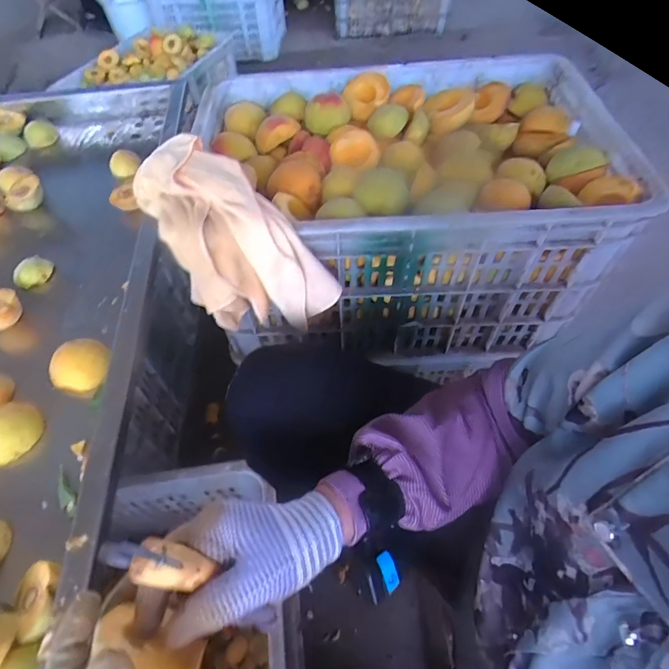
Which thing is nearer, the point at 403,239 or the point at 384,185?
the point at 403,239

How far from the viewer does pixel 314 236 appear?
0.446 m

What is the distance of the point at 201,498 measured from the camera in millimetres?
613

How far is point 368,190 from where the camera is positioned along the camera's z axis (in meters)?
0.507

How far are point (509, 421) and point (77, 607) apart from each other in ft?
1.122

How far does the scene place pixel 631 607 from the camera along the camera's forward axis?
21.8cm

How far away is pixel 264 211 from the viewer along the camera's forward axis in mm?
423

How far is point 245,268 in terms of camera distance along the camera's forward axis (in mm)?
441

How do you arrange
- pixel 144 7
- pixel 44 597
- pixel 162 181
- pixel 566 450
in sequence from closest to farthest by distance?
1. pixel 566 450
2. pixel 44 597
3. pixel 162 181
4. pixel 144 7

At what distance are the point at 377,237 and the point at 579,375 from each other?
241mm

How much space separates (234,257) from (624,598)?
0.395 metres

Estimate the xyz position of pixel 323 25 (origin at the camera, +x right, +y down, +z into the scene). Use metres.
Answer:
(-0.053, -1.489, 2.015)

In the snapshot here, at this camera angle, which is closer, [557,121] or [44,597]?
[44,597]

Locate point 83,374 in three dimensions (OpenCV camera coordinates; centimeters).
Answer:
(-30.0, 4.7, 49.6)

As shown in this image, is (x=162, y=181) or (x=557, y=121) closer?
(x=162, y=181)

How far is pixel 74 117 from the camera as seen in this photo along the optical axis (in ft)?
2.886

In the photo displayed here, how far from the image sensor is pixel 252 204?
425 millimetres

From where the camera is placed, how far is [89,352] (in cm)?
50.0

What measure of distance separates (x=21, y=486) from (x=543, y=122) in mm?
791

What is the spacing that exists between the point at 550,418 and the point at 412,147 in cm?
40.1

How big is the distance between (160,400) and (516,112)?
2.554 ft

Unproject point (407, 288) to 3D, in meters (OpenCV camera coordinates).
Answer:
(0.092, -0.058, 0.534)

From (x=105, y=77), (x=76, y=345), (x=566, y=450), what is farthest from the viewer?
(x=105, y=77)
